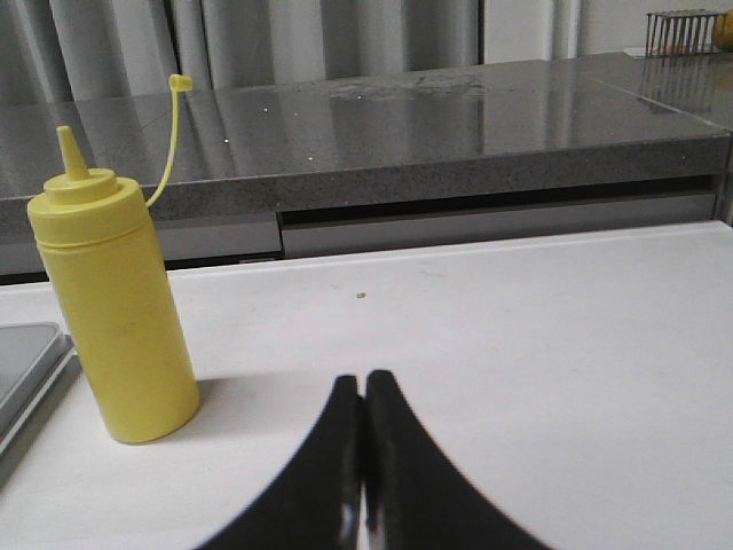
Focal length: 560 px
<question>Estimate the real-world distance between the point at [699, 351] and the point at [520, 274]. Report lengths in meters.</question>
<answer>They're about 0.163 m apart.</answer>
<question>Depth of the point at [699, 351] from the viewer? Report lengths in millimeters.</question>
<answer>408 mm, roughly.</answer>
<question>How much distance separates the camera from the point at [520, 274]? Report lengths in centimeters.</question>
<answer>That's 53.2 cm.</answer>
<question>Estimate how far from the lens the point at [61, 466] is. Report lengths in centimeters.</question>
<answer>36.0 cm from the camera.</answer>
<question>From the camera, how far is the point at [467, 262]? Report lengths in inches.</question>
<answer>The depth is 22.2 in.</answer>
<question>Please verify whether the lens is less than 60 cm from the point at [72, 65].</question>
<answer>No.</answer>
